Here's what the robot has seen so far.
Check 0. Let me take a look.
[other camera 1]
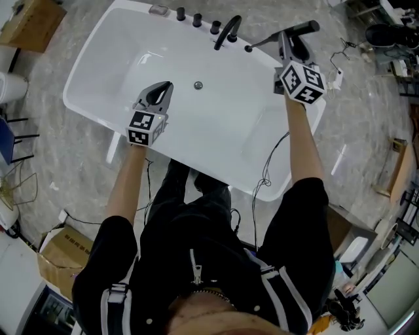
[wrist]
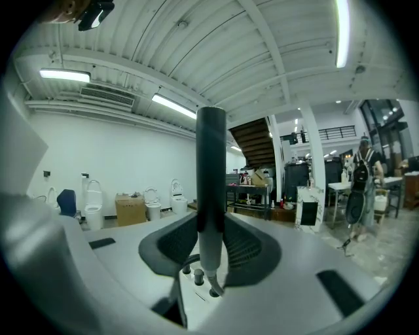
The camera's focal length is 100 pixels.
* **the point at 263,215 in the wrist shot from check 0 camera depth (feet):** 6.7
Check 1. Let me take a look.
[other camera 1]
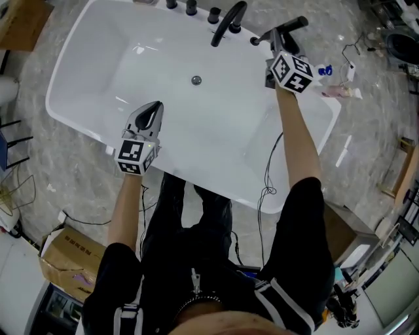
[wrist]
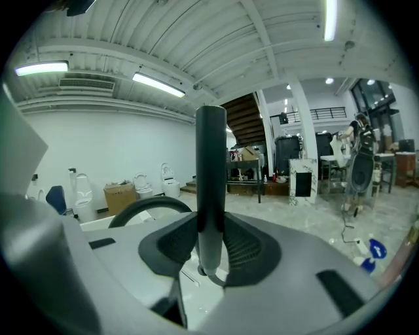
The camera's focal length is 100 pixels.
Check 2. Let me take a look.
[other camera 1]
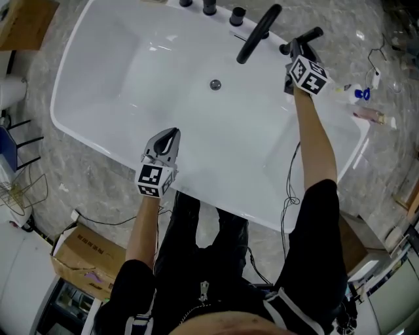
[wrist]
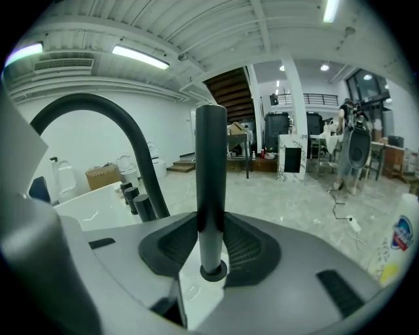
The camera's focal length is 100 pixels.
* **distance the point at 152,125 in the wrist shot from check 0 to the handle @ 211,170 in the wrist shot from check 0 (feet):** 9.7
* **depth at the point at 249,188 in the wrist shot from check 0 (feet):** 6.2
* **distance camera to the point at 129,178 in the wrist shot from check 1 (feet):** 6.7
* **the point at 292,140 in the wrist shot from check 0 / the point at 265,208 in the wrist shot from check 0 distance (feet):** 22.5
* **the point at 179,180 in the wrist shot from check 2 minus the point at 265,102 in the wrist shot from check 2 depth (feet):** -1.7
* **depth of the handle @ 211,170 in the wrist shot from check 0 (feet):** 0.3
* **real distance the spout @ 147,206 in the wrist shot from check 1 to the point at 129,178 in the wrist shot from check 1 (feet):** 8.9
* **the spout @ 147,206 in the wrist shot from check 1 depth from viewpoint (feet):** 0.5
